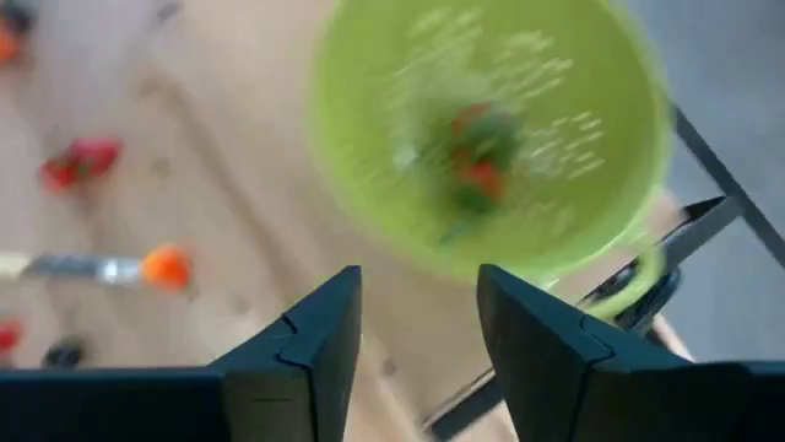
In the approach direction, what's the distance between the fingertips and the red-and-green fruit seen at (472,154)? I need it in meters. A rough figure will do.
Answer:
0.12 meters
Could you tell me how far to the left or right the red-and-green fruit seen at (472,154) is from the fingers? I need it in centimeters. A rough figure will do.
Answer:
Right: 3 centimeters
